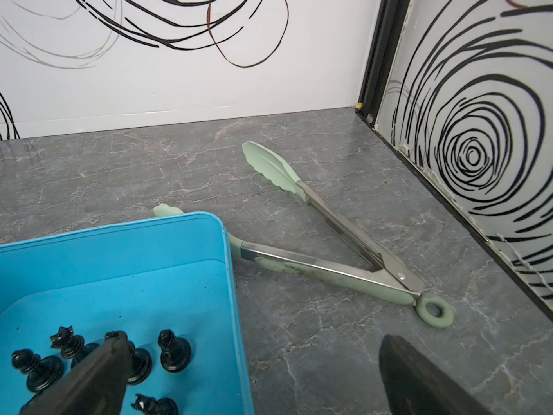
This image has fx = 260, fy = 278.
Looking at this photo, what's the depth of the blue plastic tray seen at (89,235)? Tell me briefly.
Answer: Depth: 6.9 in.
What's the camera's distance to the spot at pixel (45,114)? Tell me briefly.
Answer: Around 15.8 in.
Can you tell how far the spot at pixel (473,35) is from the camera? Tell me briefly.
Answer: Maybe 12.0 in.
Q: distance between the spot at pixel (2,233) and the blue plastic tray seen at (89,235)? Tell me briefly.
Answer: approx 6.3 in
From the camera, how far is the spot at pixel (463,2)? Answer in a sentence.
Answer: Its depth is about 12.3 in.
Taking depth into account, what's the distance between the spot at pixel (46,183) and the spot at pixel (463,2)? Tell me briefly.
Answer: Looks like 20.9 in.
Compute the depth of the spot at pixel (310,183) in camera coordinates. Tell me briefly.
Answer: Roughly 12.2 in from the viewpoint.
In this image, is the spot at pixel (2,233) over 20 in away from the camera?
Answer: no
